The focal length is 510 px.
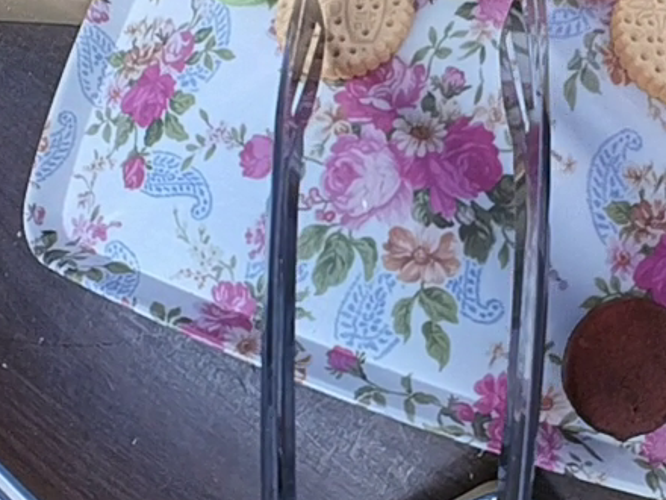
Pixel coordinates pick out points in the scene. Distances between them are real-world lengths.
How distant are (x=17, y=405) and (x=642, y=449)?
0.894ft

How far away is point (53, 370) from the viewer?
0.207 m

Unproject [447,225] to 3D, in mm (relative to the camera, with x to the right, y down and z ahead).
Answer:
(37, -8, 163)

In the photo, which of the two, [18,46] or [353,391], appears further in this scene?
[18,46]

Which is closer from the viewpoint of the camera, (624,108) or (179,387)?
(624,108)

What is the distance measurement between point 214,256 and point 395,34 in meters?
0.099

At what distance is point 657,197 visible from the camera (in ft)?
0.479

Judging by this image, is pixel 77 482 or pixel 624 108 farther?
pixel 77 482

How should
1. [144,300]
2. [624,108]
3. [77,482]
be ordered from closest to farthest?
[624,108], [144,300], [77,482]

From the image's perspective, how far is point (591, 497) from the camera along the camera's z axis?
152mm

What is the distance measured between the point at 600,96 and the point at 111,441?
234 millimetres

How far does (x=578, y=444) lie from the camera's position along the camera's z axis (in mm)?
147

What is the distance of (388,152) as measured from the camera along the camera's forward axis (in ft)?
0.549

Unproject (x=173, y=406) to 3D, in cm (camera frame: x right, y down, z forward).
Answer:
(-6.4, 6.1, 19.1)

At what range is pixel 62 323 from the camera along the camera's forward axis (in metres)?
0.205

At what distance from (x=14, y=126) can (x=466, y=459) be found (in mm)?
248

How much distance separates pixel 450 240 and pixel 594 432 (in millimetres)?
83

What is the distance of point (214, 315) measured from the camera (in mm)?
177

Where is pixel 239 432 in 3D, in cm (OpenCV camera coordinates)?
(-3.6, 6.8, 18.4)

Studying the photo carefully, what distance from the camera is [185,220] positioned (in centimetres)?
18.6

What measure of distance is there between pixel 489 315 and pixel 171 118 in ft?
0.448

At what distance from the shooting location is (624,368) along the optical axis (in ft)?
0.436

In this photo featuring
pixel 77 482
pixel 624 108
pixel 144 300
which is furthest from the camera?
pixel 77 482
